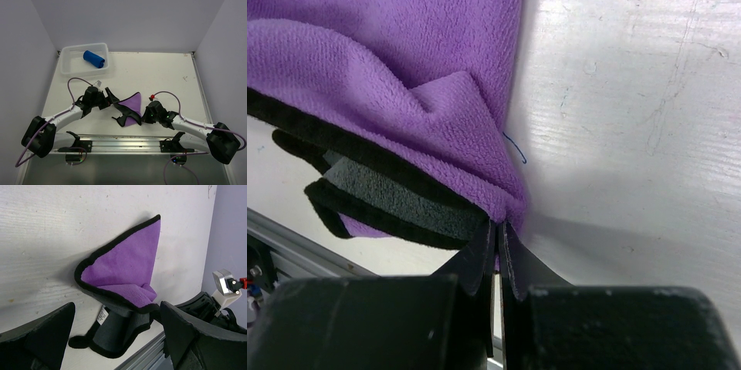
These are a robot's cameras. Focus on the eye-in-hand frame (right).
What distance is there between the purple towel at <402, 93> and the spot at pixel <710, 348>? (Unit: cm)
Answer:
Around 12.8 centimetres
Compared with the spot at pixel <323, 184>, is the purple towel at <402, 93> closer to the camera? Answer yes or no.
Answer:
Yes
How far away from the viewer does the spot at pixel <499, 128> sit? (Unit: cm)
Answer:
Around 14.2 centimetres
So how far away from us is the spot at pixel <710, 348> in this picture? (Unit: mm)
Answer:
Around 29 millimetres
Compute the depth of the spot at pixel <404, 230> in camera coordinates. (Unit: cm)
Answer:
Around 15.5 centimetres
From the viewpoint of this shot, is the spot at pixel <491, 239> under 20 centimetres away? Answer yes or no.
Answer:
Yes
